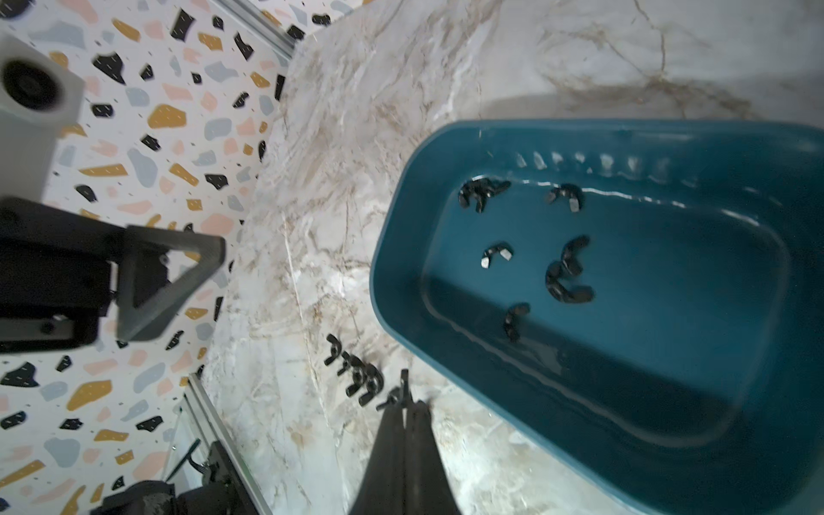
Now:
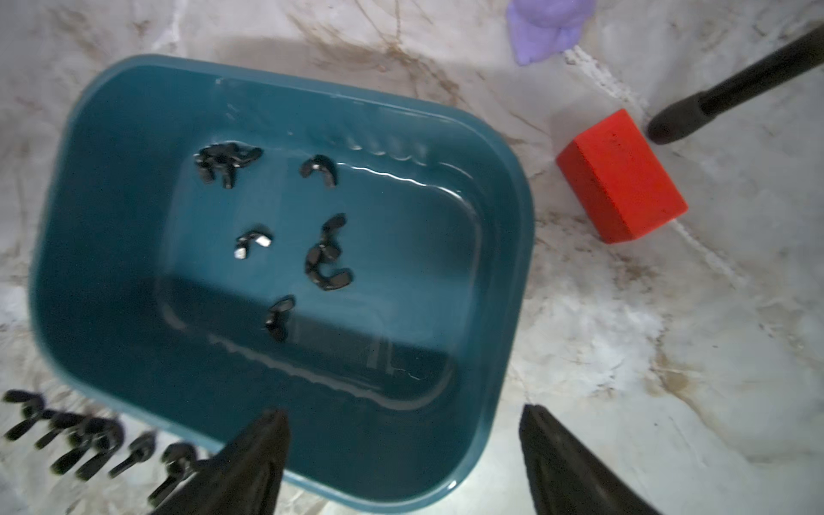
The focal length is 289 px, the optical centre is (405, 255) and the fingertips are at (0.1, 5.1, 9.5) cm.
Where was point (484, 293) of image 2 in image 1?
[794, 338]
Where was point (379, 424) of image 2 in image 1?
[624, 447]
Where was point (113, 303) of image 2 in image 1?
[401, 286]
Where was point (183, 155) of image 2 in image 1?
[450, 188]
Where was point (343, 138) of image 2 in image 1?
[595, 167]
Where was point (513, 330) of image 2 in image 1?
out of view
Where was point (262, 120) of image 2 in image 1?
[515, 158]
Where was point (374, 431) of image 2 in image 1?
[620, 453]
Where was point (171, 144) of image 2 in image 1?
[444, 182]
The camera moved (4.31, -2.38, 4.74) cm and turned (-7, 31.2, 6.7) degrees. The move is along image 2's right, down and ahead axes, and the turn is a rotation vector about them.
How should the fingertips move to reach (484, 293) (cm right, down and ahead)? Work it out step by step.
Match in image 1: (794, 338)
Lens distortion: small
With the camera's turn undone = (794, 338) rotated by (7, -31.2, -6.7) degrees = (523, 256)
Shift in x = 523 − 484 = 39 px
Pixels from centre = 523 − 405 = 118 px
Depth = (focal length × move right − pixels from centre × move ahead) / shift = (289 × 4.31 − 118 × 4.74) / 39 = (1245.59 − 559.32) / 39 = 686.27 / 39 = 17.6 cm
Right of the camera = (x − centre x) × depth / focal length = (484 − 405) × 17.6 / 289 = 4.8 cm
Down from the camera = (y − centre y) × depth / focal length = (293 − 255) × 17.6 / 289 = 2.3 cm
From the fingertips = (right, down, depth) − fingertips = (4.8, 2.3, 17.6) − (0.1, 5.1, 9.5) = (4.7, -2.8, 8.1) cm
Is that point where the fingertips would close? no
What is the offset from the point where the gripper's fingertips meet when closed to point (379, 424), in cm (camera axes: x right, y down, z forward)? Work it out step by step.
Match in image 1: (624, 447)
Lens distortion: small
With the camera's turn undone = (624, 447) rotated by (7, -31.2, -6.7) degrees = (443, 355)
Shift in y = 355 − 424 = -69 px
Pixels from centre = 355 − 255 = 100 px
Depth = (focal length × move down − pixels from centre × move ahead) / shift = (289 × (-2.38) − 100 × 4.74) / (-69) = (-687.82 − 474) / (-69) = -1161.82 / (-69) = 16.8 cm
Right of the camera ≈ -1.5 cm
Down from the camera ≈ 9.1 cm
From the fingertips = (right, down, depth) − fingertips = (-1.5, 9.1, 16.8) − (0.1, 5.1, 9.5) = (-1.6, 4.0, 7.3) cm
Is that point where the fingertips would close? no
